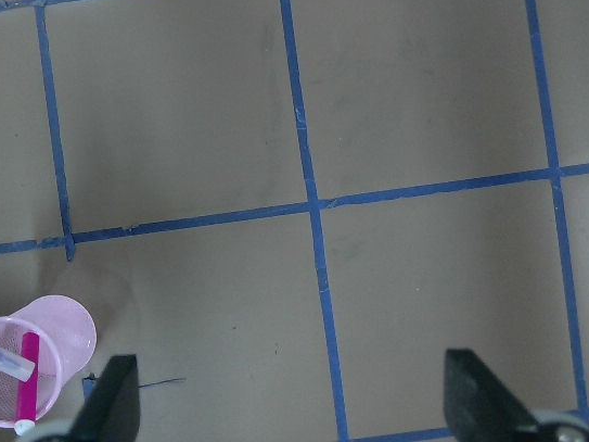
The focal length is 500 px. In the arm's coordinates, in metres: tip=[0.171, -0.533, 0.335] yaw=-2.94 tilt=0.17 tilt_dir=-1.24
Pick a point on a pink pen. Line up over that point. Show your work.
Pink pen: at (25, 417)
Where the gripper would land: (272, 259)
Error right in the image ≈ -0.203 m
Error up in the image ≈ -0.115 m
Image right, in the arm's axes = (cos(yaw), sin(yaw)) = (cos(-2.94), sin(-2.94)) = (-0.980, -0.200)
Image up, in the arm's axes = (-sin(yaw), cos(yaw)) = (0.200, -0.980)
Move = error right × image right + error up × image up = -0.203 × (-0.980, -0.200) + (-0.115) × (0.200, -0.980) = (0.176, 0.153) m
New position = tip + move = (0.171, -0.533) + (0.176, 0.153) = (0.347, -0.380) m
Length of the move = √(0.176² + 0.153²) = 0.233 m
Lined up before moving (within 0.02 m)? 0.233 ≥ 0.02, so no
